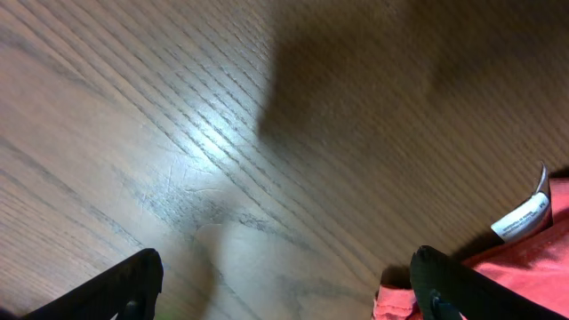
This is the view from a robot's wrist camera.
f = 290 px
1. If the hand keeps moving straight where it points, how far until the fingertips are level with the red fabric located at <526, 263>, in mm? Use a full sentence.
Ignoring sideways offset, the red fabric located at <526, 263> is ahead of the fingertips along the tool axis by 40mm.
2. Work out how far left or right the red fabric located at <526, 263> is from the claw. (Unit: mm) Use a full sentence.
Centering the tool tip on the red fabric located at <526, 263> calls for a sideways translation of 126mm to the right.
